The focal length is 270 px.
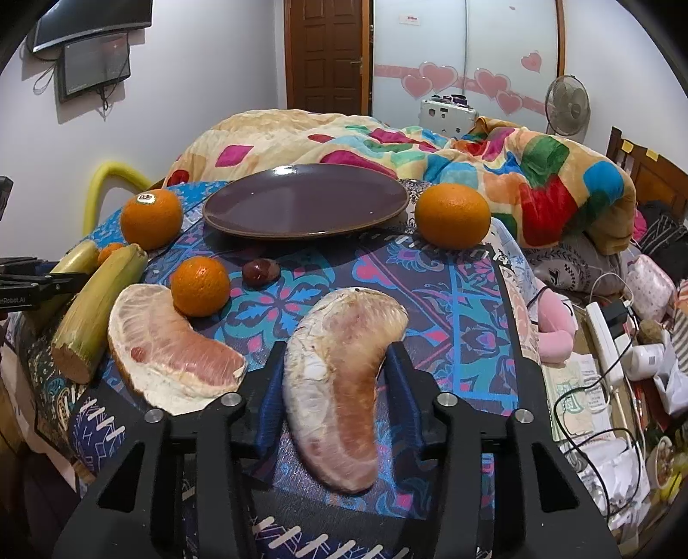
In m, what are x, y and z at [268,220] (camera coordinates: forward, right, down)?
(0.224, -0.059, -0.056)

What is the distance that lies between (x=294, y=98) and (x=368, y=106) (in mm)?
1062

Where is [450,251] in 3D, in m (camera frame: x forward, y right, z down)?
(0.195, 0.090, -0.027)

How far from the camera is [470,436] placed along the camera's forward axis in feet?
0.186

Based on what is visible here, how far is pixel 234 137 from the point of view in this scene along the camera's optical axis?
0.619 meters

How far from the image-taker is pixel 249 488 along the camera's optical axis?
2.95 inches

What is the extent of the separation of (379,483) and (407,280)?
124mm

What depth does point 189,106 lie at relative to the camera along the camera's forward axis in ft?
4.063

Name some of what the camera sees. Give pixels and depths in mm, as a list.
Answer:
- orange (200, 285): 129 mm
- brown plate (305, 201): 254 mm
- pomelo segment (340, 383): 93 mm

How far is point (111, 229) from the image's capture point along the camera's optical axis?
0.860 ft

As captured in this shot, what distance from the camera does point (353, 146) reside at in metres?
0.491

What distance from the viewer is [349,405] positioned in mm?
90

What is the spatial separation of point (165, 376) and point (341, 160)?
1.424 ft

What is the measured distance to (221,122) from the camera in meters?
0.689

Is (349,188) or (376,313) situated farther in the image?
(349,188)

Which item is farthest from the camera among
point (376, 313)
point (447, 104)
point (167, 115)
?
point (447, 104)

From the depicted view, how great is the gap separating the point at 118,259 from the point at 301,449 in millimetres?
176

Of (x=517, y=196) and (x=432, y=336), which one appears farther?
(x=517, y=196)
